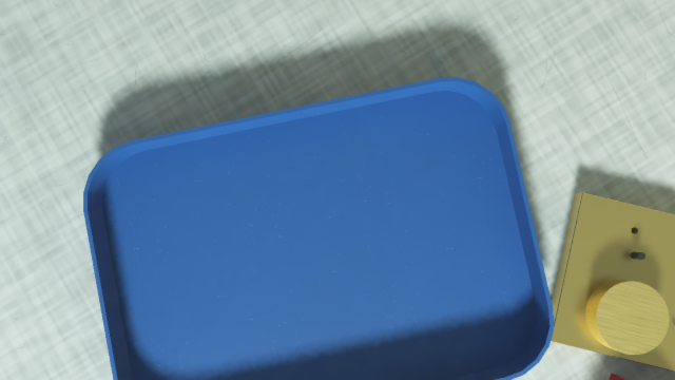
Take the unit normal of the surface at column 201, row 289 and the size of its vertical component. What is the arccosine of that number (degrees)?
0 degrees
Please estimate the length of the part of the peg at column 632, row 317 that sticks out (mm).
19 mm
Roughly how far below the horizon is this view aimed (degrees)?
86 degrees
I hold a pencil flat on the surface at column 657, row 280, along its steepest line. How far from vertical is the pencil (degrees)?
90 degrees
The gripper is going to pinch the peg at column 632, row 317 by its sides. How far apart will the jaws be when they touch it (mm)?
48 mm
